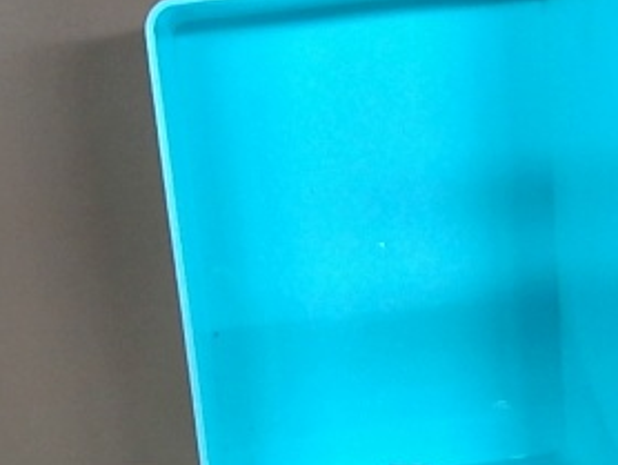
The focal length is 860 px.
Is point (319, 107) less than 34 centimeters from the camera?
No.
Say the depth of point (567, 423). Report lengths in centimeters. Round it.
Approximately 57 centimeters.
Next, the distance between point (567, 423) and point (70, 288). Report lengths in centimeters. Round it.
Approximately 32 centimeters.
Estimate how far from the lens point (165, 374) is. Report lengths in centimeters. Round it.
Approximately 53 centimeters.
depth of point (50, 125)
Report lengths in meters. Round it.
Approximately 0.49 meters.
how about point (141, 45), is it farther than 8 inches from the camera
Yes.
